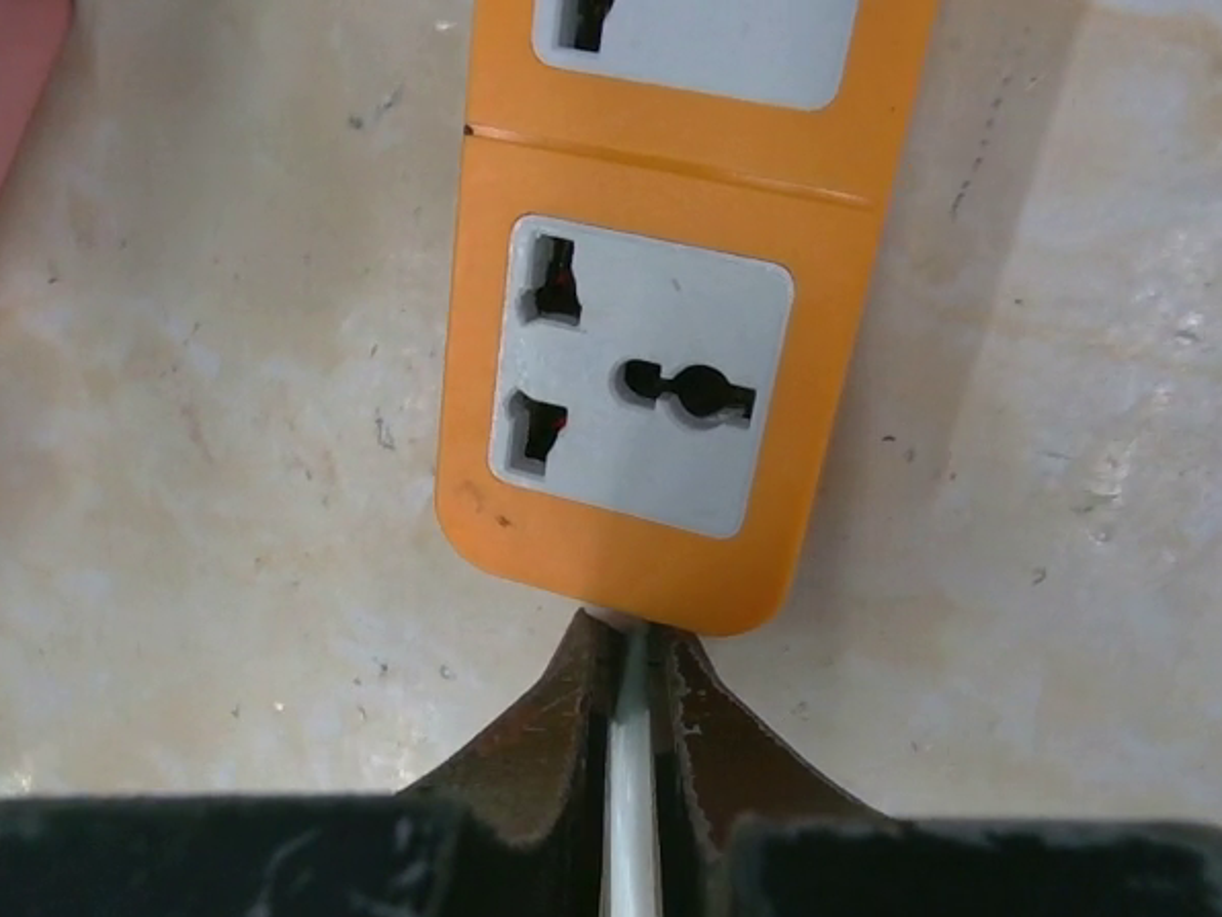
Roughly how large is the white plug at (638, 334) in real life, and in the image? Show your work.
Physical size ~ 3.3 cm
Edges: (602, 508), (658, 241)
Size in the image = sqrt((658 - 602)**2 + (508 - 241)**2) = 273 px
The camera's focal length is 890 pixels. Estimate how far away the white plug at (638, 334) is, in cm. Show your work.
Distance = focal length * physical size / size in the image = 890 * 3.3 / 273 = 10.8 cm
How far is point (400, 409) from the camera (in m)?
0.150
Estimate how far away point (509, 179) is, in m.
0.101
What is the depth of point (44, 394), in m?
0.168
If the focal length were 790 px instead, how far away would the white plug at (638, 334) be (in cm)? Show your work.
Distance = focal length * physical size / size in the image = 790 * 3.3 / 273 = 9.5 cm
